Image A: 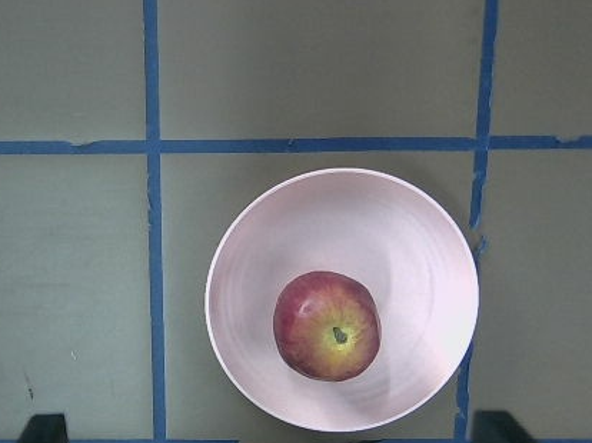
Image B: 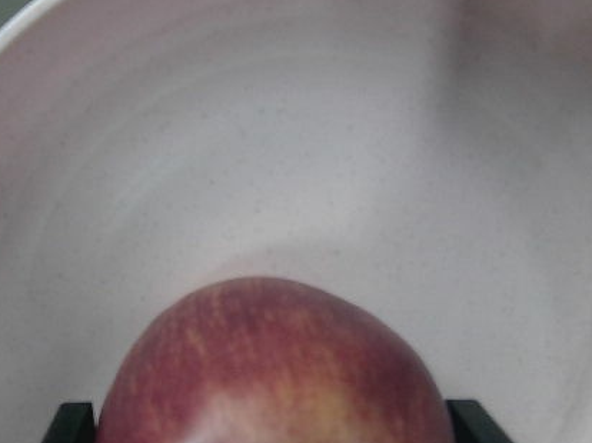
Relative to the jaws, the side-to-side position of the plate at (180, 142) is 0.8 inches left.
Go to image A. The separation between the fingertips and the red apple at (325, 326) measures 11.1 inches.
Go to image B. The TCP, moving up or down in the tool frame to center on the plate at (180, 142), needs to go 2.6 inches up.
